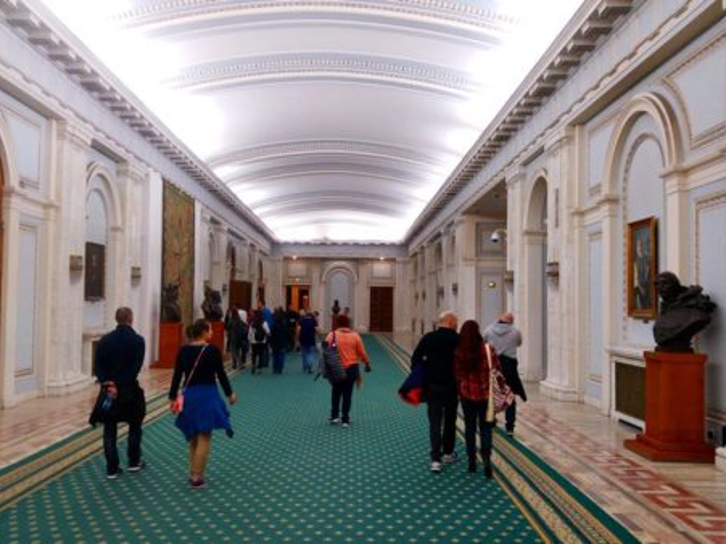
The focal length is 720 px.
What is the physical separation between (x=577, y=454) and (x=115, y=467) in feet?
13.3

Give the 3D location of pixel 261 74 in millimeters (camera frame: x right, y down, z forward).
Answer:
(-1908, -3713, 13556)

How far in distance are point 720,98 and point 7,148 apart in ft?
26.1

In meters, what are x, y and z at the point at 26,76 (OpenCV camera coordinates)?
(-4.21, -2.45, 9.05)

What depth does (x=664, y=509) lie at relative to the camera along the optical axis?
483cm

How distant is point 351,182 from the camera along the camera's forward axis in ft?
83.3

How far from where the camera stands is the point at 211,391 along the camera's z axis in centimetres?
554

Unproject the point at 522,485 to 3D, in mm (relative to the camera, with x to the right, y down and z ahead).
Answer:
(1239, 1658, 5571)

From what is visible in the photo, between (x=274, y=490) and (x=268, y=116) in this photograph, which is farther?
(x=268, y=116)

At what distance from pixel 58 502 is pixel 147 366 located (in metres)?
9.89

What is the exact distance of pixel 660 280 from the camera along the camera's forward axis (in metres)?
6.58

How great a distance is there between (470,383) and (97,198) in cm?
852

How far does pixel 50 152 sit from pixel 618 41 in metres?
7.58

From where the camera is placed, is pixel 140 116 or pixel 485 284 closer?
pixel 140 116

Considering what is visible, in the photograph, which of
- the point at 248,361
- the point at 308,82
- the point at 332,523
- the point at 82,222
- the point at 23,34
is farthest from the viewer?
the point at 248,361

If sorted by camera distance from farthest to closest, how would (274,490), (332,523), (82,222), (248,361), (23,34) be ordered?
(248,361), (82,222), (23,34), (274,490), (332,523)

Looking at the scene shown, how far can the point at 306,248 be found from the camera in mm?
36882

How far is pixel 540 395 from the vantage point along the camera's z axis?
10.9 metres

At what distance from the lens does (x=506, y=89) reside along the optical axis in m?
13.2

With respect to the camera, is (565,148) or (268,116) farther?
(268,116)

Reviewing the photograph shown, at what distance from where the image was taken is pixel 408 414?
931 centimetres

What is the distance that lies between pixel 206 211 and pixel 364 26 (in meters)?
9.95

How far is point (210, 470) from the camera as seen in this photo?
6.06m
